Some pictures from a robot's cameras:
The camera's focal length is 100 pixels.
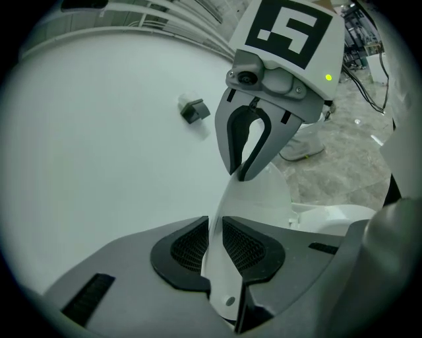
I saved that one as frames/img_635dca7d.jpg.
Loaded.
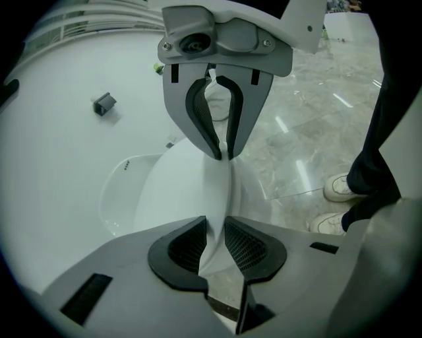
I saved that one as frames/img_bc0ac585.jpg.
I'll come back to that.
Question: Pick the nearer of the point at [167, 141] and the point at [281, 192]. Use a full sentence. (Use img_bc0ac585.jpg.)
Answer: Weighing the point at [167, 141] against the point at [281, 192] for camera distance, the nearer is the point at [281, 192].

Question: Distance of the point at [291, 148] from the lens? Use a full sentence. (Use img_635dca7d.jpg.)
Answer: The point at [291, 148] has a depth from the camera of 105.1 cm.

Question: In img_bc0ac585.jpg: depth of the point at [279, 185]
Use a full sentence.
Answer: The estimated depth of the point at [279, 185] from the camera is 47.9 cm.

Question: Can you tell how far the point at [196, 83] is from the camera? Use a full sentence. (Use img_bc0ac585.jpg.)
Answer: Seen from the camera, the point at [196, 83] lies at a depth of 6.6 cm.

